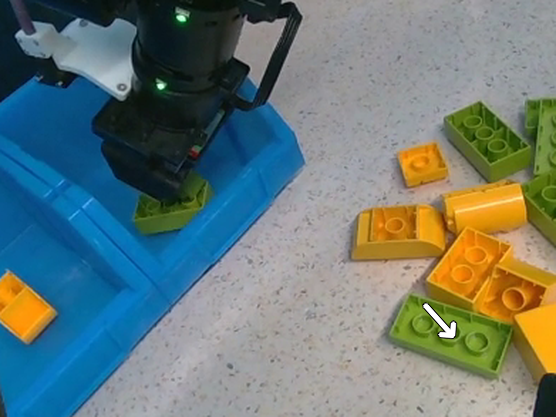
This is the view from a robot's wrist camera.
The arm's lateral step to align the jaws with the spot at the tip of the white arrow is 109 mm to the right.
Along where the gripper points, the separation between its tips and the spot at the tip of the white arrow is 189 mm.
